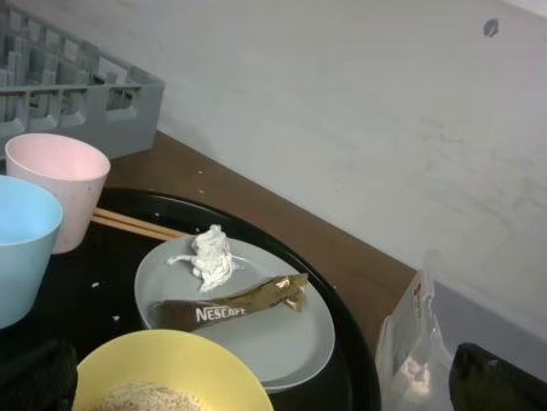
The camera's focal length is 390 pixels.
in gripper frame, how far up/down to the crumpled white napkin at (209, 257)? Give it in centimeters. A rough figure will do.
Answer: down: 13
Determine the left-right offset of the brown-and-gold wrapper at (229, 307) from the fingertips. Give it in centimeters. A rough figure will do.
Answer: left: 3
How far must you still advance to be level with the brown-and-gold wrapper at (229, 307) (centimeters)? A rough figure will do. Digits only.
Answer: 21
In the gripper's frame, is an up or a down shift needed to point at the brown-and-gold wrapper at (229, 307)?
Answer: down
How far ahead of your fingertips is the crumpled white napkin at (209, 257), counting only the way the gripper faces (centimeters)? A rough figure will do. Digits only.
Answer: 27
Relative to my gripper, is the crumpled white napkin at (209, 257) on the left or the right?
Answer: left
